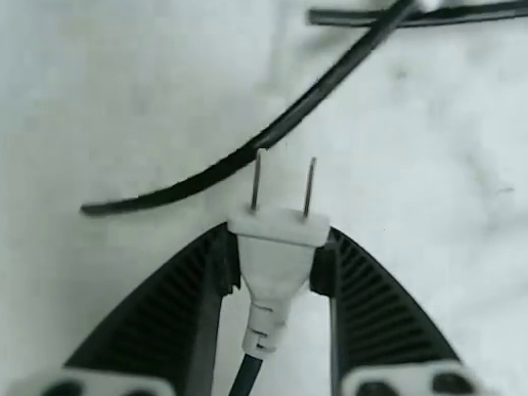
Operator: Could you estimate how far pixel 212,315 is from the camera?
Robot: 4.2 inches
Operator: Could you estimate how far the white two-prong plug at 272,261 is from the camera?
Robot: 4.8 inches
Operator: Could you estimate how far pixel 362,319 is from the camera?
Robot: 3.8 inches
Operator: Could you estimate how far pixel 527,149 is from the camera?
Robot: 5.0 inches
Operator: Could you estimate how far pixel 197,182 is from the camera?
Robot: 5.9 inches
